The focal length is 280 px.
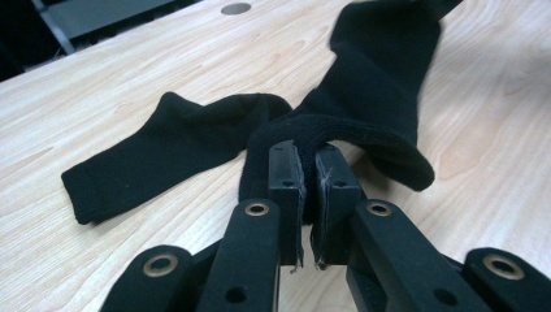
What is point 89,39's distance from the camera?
4.718ft

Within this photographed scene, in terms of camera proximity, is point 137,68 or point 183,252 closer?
point 183,252

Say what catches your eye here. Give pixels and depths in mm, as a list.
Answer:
- held sock (378,85): 180 mm

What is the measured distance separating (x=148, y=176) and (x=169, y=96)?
7.0cm

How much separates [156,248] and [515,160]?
9.79 inches

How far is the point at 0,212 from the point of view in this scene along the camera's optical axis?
221 millimetres

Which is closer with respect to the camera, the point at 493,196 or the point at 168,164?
the point at 493,196

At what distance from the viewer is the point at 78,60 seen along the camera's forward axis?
0.39 metres

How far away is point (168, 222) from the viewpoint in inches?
7.85

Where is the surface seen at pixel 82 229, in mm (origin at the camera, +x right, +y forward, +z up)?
(-140, 203, -53)

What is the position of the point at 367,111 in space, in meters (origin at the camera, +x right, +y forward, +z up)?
(0.057, 0.176, 0.028)

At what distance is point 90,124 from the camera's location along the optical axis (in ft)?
0.94

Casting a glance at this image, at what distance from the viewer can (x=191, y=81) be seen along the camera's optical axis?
1.061 feet

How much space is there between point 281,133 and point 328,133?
2.3cm

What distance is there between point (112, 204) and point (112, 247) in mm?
32

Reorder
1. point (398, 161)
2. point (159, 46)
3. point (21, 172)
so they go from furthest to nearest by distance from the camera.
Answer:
point (159, 46) > point (21, 172) > point (398, 161)

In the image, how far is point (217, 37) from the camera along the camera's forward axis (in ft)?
1.30

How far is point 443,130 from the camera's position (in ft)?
0.76
